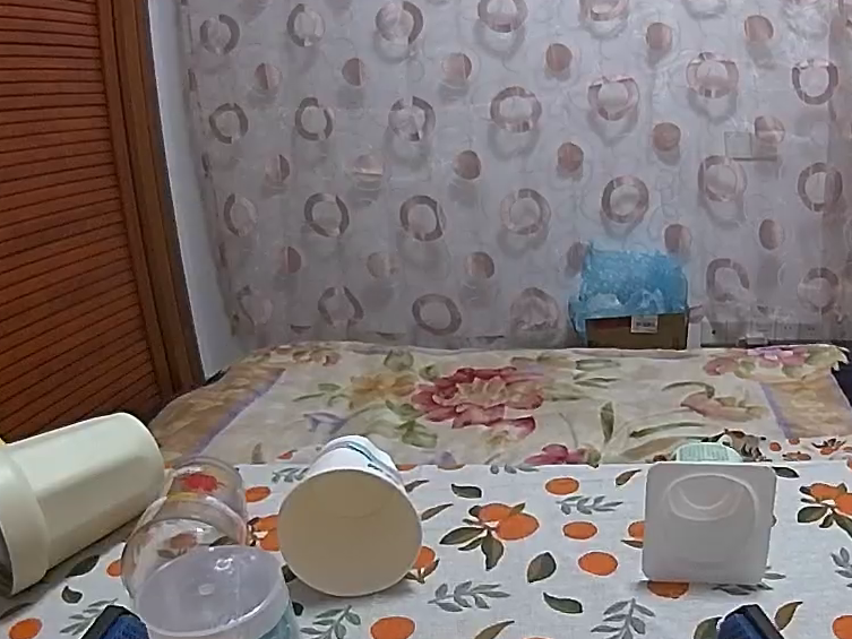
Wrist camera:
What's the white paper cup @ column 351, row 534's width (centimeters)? Close to 7.0 cm.
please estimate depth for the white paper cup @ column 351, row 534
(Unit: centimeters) It's 33.7 cm away.
